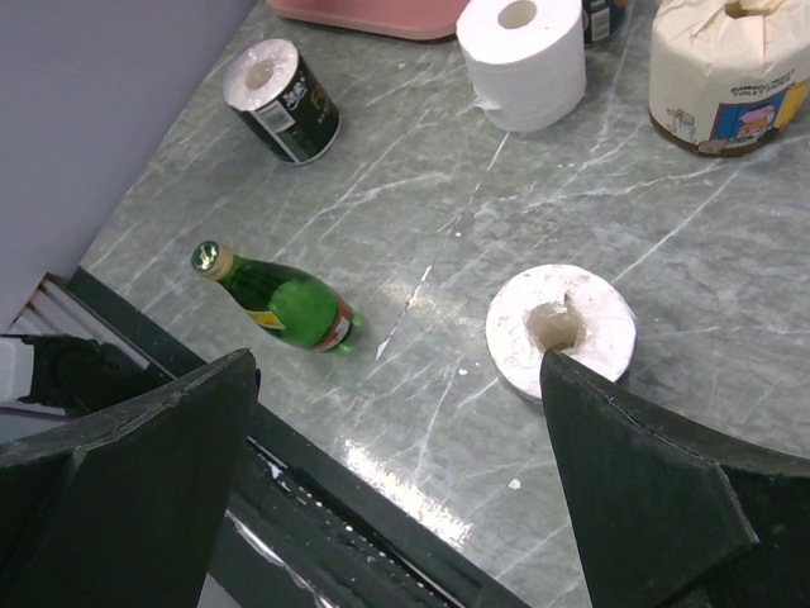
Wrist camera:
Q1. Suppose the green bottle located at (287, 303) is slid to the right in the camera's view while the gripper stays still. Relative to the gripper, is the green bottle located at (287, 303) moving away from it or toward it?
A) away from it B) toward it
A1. B

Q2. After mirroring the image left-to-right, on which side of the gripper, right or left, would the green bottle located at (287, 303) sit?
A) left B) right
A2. B

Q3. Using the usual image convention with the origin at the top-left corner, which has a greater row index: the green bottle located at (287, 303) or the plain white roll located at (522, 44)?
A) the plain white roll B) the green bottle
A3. B

